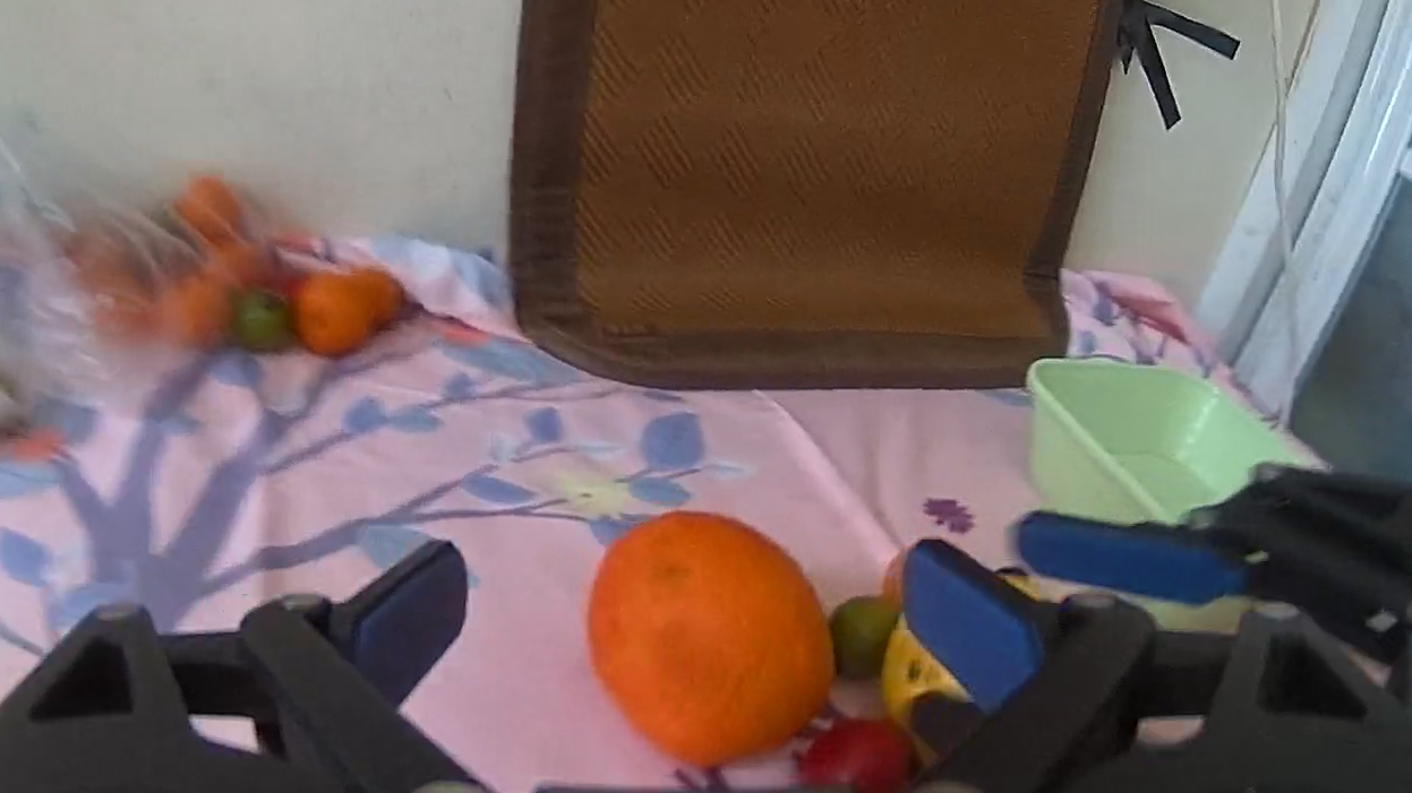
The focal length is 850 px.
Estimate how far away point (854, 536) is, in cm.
33.7
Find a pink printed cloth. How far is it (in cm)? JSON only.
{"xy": [227, 481], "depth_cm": 27.3}
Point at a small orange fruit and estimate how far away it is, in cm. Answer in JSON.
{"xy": [711, 649], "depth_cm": 20.7}
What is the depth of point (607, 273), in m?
0.469
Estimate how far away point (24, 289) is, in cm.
25.3
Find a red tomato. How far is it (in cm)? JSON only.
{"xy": [869, 757], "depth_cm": 21.6}
